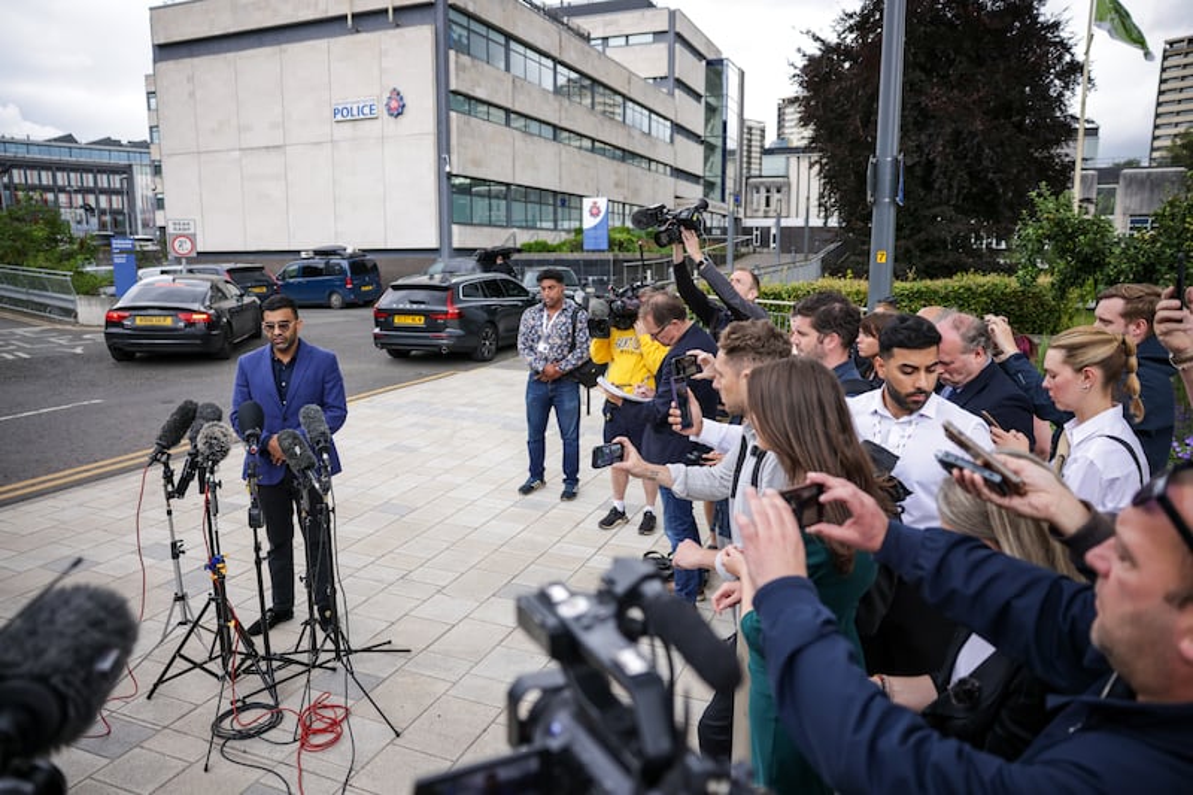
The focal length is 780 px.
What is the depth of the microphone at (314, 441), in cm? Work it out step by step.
Opposite edges: (307, 405), (330, 476)
Real size parallel to the image plane ≈ 38.9 cm
Apparent size = √((330 - 307)² + (476 - 405)²) = 75 px
Depth = focal length × real size / apparent size = 780 × 38.9 / 75 = 404.6 cm
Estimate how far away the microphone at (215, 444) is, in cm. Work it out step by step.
Opposite edges: (216, 421), (216, 465)
Real size parallel to the image plane ≈ 22.3 cm
Apparent size = 465 - 421 = 44 px
Depth = focal length × real size / apparent size = 780 × 22.3 / 44 = 395.3 cm
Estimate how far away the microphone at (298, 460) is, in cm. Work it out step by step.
Opposite edges: (289, 430), (319, 491)
Real size parallel to the image plane ≈ 33.6 cm
Apparent size = √((319 - 289)² + (491 - 430)²) = 68 px
Depth = focal length × real size / apparent size = 780 × 33.6 / 68 = 385.4 cm
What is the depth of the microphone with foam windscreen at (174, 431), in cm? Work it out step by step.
Opposite edges: (192, 400), (151, 462)
Real size parallel to the image plane ≈ 38.2 cm
Apparent size = √((192 - 151)² + (462 - 400)²) = 74 px
Depth = focal length × real size / apparent size = 780 × 38.2 / 74 = 402.6 cm
